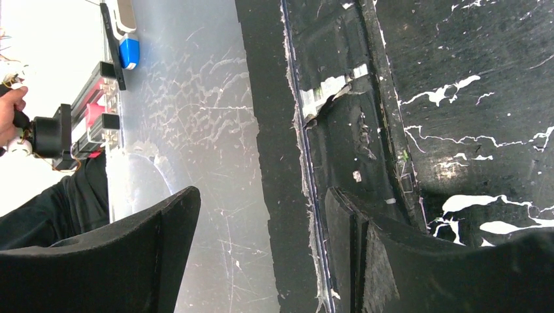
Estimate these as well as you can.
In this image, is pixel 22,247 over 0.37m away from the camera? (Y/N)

Y

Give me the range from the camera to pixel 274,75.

0.259m

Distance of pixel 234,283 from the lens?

0.293m

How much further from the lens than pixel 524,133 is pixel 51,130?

0.565m

